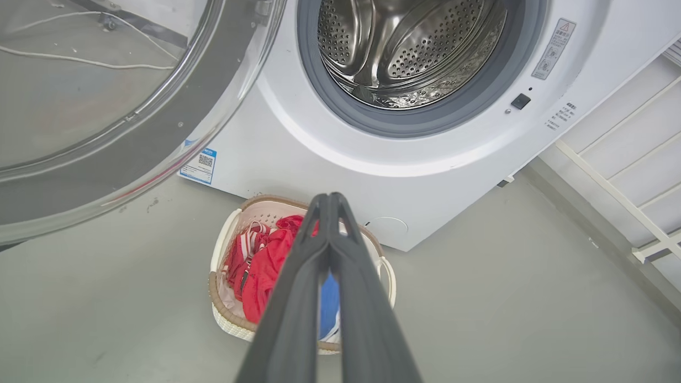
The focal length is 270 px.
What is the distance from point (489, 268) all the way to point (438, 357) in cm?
41.6

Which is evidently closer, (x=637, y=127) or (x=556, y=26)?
(x=556, y=26)

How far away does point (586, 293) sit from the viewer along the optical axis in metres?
1.074

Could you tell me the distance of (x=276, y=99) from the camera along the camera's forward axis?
1.524ft

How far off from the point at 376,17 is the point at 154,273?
30.45 inches

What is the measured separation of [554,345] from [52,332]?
3.975 feet

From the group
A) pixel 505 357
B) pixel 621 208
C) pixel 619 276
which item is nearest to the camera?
pixel 505 357

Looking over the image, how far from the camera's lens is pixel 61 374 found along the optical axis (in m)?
0.364

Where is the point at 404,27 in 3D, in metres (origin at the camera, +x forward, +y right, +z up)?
(0.701, 0.170, 0.437)

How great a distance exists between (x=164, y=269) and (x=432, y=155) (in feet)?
1.825

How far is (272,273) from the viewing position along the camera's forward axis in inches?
18.29

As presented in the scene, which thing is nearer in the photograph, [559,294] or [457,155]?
[457,155]

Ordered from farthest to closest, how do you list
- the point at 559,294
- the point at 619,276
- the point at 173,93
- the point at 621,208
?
the point at 621,208 > the point at 619,276 > the point at 559,294 > the point at 173,93

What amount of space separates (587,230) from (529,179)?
42.5 cm

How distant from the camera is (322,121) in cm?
49.0

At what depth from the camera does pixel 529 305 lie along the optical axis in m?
0.889

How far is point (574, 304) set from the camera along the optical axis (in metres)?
0.992

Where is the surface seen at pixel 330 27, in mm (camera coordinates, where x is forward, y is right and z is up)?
(706, -27, 439)

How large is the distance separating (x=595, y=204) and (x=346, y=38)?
6.272ft

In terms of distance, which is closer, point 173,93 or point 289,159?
point 173,93

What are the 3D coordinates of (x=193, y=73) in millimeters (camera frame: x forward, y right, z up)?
(262, -146, 117)

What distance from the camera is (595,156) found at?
1553 mm

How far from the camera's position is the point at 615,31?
0.331 metres
